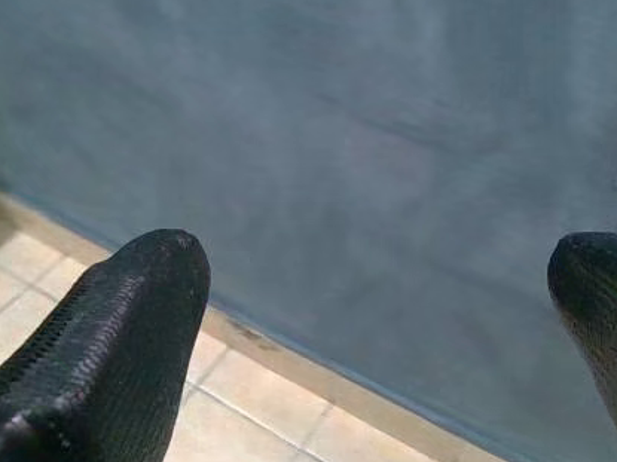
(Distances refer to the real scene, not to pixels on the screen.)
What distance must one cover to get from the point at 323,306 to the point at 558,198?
372 mm

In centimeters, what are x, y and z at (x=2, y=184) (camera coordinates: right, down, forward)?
(-50.4, -7.7, 101.9)

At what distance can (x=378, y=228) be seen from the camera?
21.29 inches

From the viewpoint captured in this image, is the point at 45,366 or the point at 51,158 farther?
the point at 51,158

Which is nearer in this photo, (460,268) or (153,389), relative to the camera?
(153,389)

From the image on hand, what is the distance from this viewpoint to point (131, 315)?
0.07 meters

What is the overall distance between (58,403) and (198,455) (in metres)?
0.84

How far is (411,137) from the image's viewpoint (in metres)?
0.44

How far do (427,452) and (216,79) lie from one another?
0.57 m

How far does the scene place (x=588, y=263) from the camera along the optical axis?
0.294ft

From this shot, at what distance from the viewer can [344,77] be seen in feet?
1.44

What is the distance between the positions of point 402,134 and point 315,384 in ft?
1.69

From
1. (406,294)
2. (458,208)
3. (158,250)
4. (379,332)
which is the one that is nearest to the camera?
(158,250)

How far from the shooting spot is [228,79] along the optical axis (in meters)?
0.51

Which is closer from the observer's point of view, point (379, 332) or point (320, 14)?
point (320, 14)

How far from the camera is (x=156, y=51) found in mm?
539

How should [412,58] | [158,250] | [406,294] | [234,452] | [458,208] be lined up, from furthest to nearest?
[234,452] → [406,294] → [458,208] → [412,58] → [158,250]

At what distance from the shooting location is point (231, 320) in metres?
0.91

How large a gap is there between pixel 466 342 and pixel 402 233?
150mm

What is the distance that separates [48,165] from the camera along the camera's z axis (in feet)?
2.84

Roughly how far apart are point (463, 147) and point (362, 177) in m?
0.11

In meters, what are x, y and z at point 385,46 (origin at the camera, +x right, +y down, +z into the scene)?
(0.052, -0.124, 0.399)

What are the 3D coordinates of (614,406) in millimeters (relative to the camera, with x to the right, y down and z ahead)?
(43, 25, 83)
